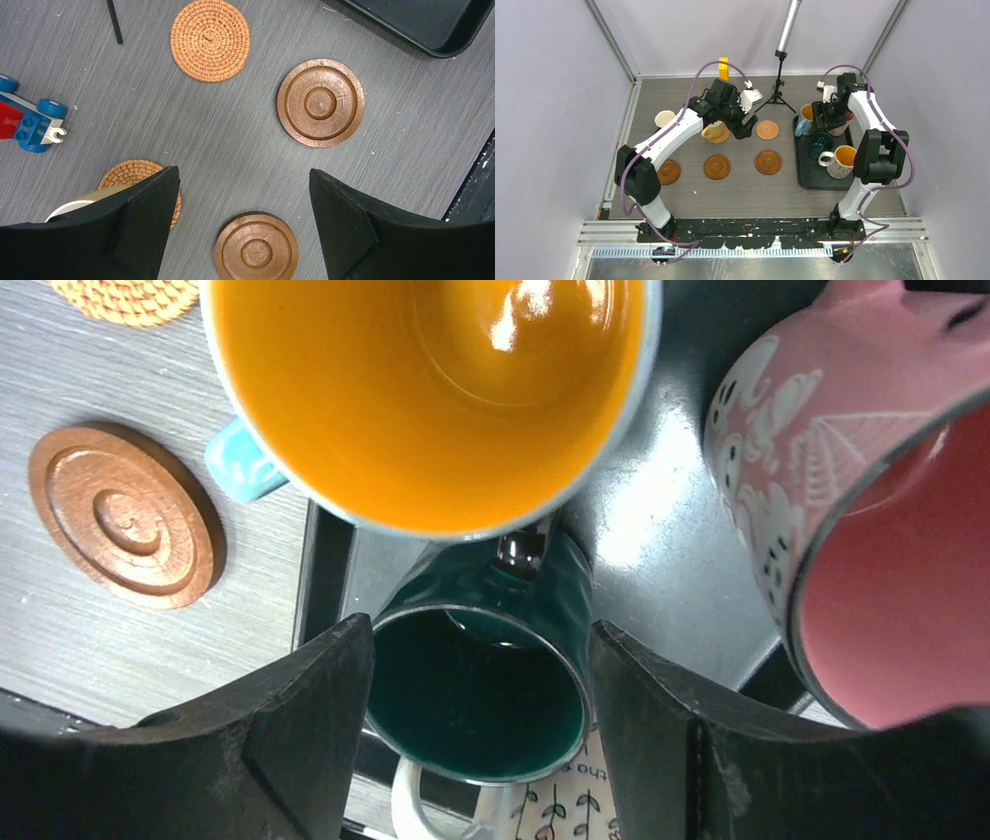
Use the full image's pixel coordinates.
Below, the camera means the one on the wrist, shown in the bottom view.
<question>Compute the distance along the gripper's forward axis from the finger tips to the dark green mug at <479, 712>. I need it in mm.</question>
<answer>10</answer>
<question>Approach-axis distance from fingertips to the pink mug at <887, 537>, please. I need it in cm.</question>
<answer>3.6</answer>
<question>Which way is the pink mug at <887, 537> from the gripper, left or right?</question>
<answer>right</answer>
